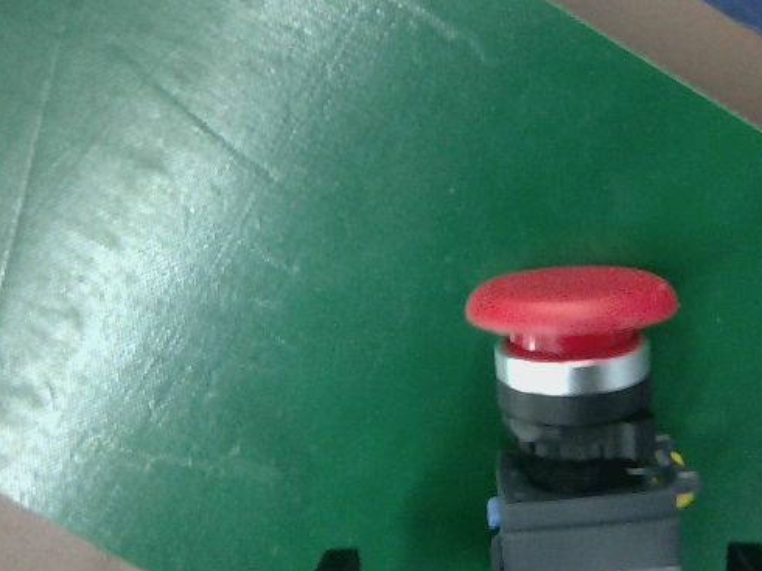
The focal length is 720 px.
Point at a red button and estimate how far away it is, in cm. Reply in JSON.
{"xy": [557, 311], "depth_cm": 13.4}
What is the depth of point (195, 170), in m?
0.151
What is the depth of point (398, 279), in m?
0.153
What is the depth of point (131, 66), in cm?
14.7
